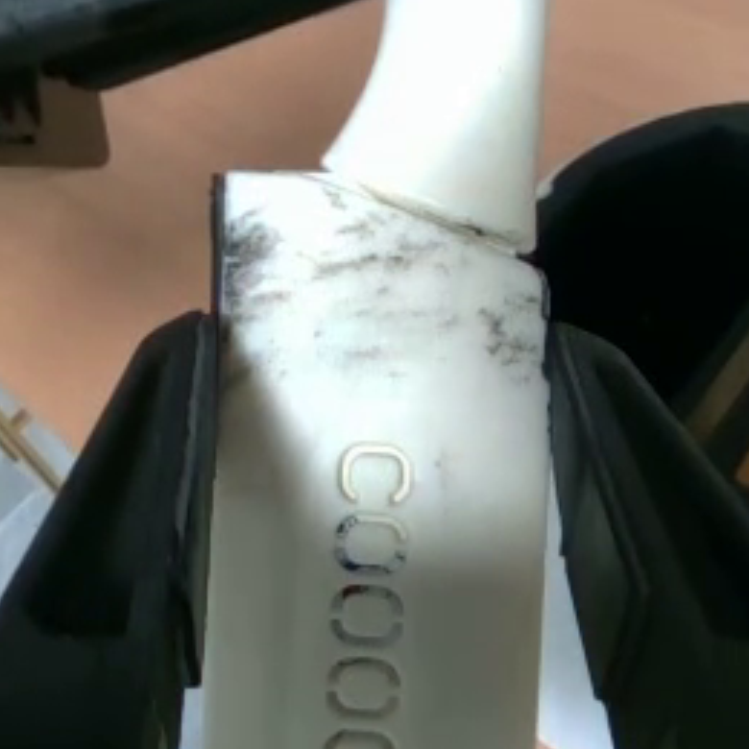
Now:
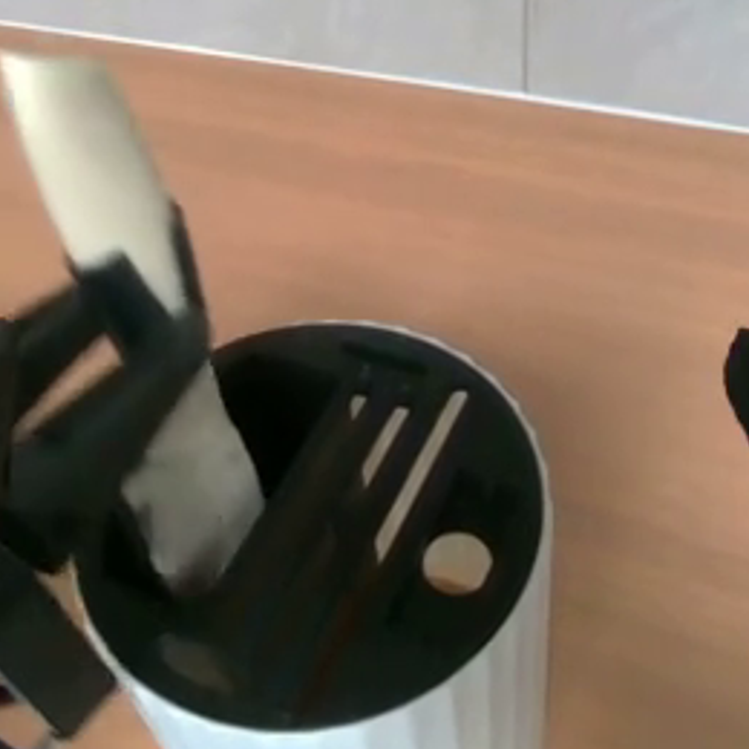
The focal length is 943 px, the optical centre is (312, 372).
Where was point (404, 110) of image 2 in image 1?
out of view
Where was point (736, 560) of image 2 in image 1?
out of view
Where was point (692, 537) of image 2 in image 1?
out of view
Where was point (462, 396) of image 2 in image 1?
out of view
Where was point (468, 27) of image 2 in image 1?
out of view
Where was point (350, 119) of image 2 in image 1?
out of view
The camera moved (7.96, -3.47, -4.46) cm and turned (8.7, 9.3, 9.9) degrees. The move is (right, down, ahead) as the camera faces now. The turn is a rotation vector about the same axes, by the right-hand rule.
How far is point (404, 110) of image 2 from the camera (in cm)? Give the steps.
In image 1: out of view, so can't triangulate
Depth by eye ≈ 77.8 cm
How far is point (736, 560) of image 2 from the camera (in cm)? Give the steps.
In image 1: out of view, so can't triangulate
Depth by eye ≈ 46.2 cm
